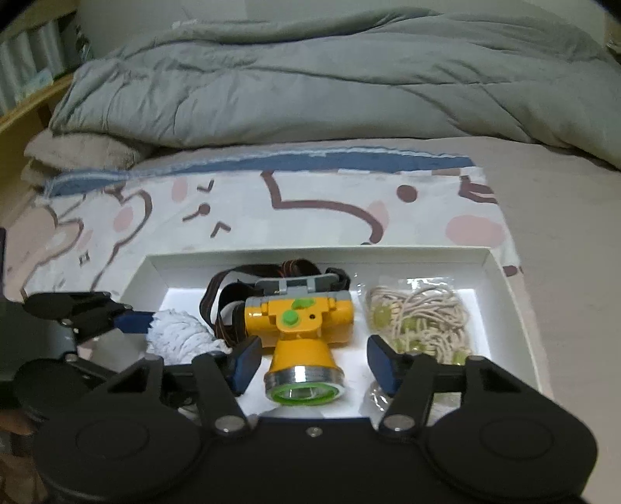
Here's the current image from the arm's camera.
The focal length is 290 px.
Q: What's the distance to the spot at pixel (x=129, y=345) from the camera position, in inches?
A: The camera is separated from the spot at pixel (x=129, y=345) by 8 in.
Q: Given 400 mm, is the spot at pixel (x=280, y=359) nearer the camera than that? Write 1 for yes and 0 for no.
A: 1
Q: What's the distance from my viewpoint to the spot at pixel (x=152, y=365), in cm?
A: Along the camera's viewing axis, the spot at pixel (x=152, y=365) is 8 cm out.
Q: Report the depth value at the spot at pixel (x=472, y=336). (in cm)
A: The range from the camera to the spot at pixel (x=472, y=336) is 20 cm.
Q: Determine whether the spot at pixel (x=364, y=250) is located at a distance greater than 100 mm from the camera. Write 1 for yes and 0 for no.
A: 1
